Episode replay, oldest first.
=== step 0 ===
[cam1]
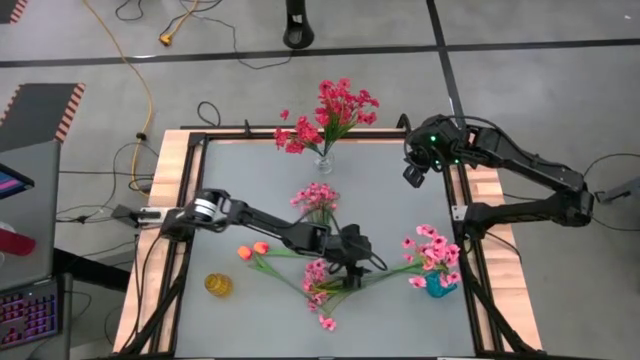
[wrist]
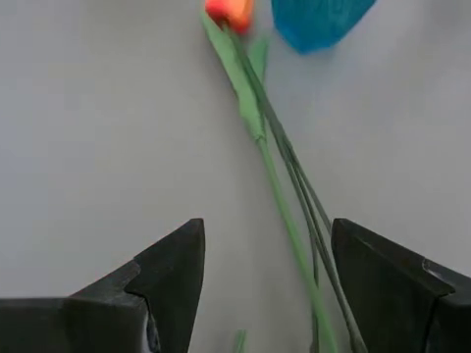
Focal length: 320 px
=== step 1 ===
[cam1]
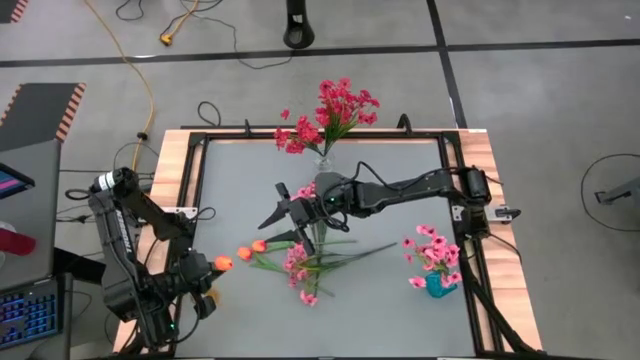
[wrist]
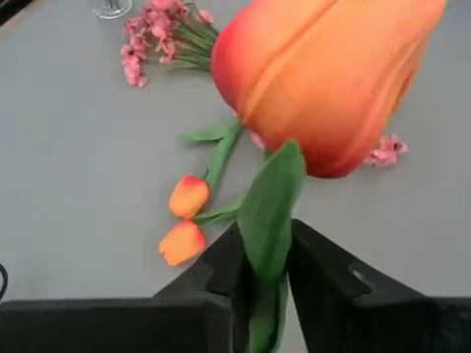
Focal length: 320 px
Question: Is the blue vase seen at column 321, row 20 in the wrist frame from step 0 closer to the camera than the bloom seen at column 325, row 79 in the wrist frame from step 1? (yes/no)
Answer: No.

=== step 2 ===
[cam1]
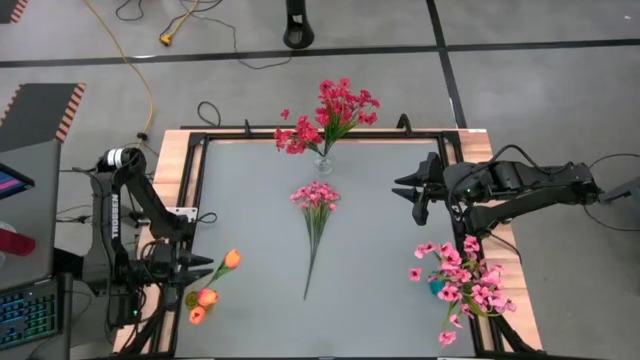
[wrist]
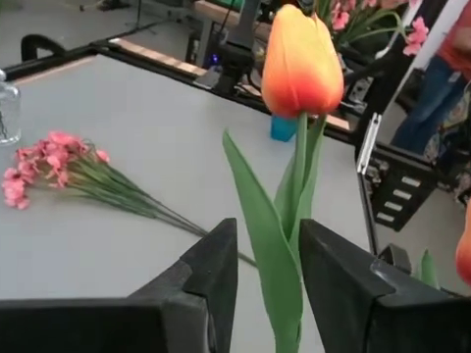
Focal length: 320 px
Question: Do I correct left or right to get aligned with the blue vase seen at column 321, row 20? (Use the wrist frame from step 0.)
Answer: Right.

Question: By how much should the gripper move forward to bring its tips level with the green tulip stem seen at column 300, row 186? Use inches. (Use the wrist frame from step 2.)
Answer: 0.7 in.

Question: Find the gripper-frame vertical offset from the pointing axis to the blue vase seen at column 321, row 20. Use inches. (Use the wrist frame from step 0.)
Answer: Up: 3.4 in.

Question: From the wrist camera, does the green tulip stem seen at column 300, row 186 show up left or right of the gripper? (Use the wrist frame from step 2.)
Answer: Right.

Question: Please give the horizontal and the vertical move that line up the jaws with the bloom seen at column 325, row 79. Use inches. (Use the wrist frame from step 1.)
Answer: Right: 0.5 in, up: 2.0 in.

